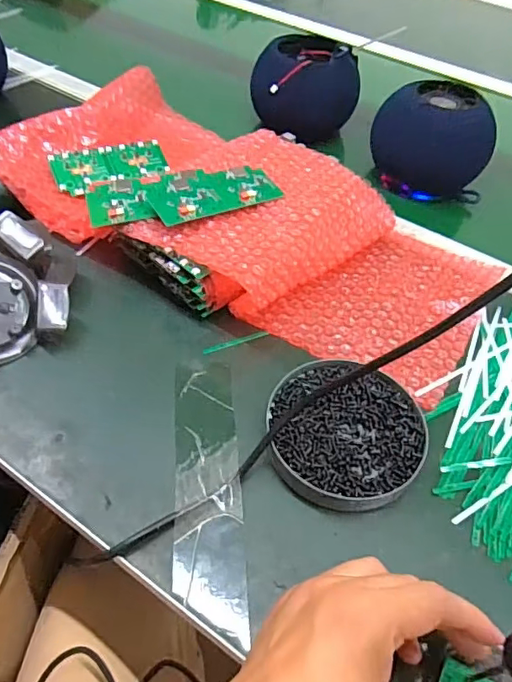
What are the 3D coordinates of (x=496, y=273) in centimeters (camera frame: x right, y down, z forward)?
(23.3, -6.6, 50.7)

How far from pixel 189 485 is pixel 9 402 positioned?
0.154m

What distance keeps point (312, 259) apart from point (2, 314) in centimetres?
25.8

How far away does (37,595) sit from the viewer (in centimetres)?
48.3

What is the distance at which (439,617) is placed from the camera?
0.840 feet

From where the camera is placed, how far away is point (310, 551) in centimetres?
33.5

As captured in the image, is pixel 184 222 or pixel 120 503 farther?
pixel 184 222

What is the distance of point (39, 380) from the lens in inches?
16.12

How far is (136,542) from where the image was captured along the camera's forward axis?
32.9 centimetres

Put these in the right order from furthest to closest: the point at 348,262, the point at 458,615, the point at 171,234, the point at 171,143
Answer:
the point at 171,143 > the point at 348,262 > the point at 171,234 > the point at 458,615

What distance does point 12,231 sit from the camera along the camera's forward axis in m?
0.431

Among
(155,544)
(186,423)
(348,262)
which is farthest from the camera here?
(348,262)

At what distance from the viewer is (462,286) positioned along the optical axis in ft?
1.615

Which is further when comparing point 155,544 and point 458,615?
point 155,544

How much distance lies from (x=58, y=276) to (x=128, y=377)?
4.63 inches

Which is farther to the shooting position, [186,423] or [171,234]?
[171,234]

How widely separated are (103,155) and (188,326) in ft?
0.750

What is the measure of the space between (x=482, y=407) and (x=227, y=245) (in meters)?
0.239

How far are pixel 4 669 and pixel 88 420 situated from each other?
0.819 ft

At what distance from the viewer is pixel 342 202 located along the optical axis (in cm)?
47.9

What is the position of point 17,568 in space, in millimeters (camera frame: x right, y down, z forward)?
(-203, 193, 444)

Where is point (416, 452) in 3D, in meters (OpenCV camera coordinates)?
(0.112, 0.078, 0.365)

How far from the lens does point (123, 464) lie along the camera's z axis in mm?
368
